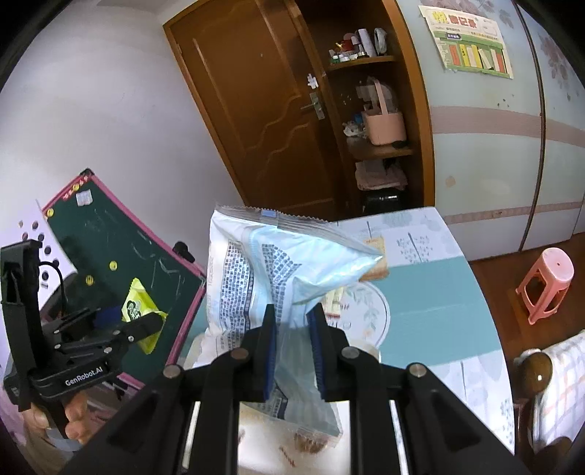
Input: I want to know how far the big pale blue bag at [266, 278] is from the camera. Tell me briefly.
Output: Maybe 4.5 inches.
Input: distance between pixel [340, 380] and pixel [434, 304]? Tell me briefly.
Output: 14.9 inches or so.
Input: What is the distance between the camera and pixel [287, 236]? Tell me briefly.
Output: 4.4 inches, roughly.
